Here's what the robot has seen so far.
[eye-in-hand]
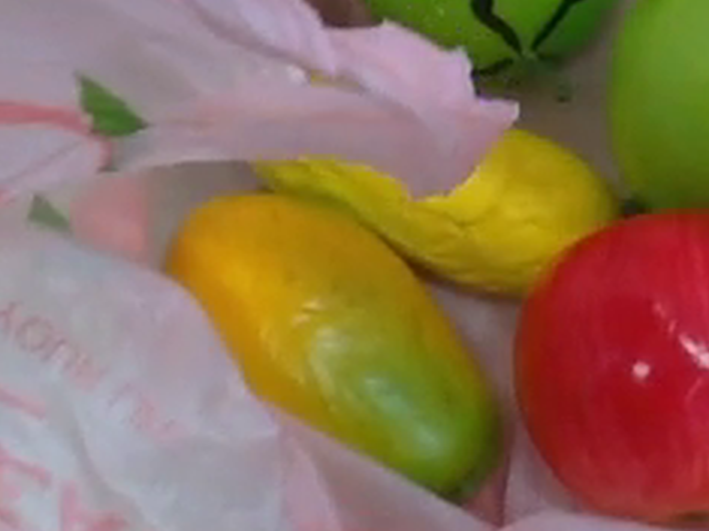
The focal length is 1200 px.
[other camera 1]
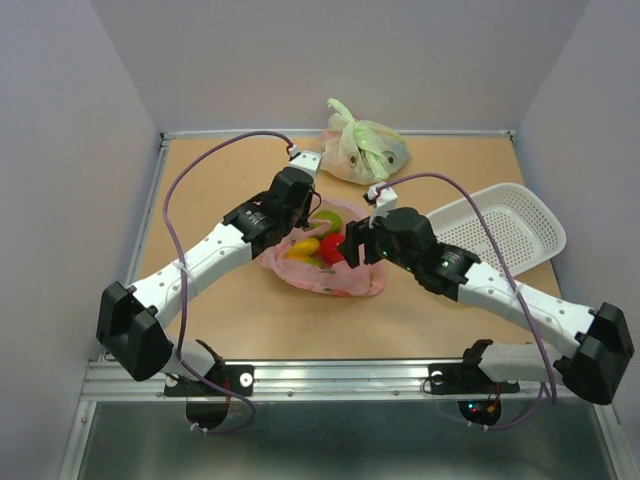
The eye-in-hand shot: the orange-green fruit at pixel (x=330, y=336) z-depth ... 0.289 meters
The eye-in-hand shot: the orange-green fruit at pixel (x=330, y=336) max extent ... 0.098 meters
